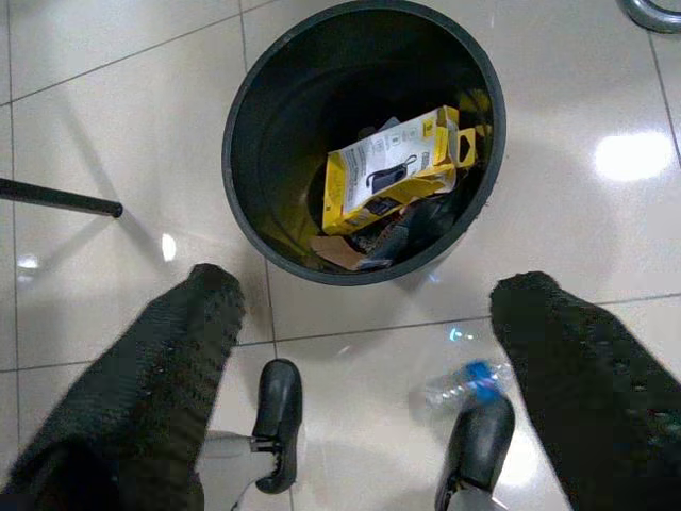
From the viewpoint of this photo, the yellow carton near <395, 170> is 19 in away.
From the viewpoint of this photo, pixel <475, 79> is 14 in away.
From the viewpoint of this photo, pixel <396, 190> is 17 in away.
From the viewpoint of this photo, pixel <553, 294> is 3 in away.
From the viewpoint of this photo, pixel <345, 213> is 21 in away.
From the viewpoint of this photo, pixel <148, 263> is 29 in away.
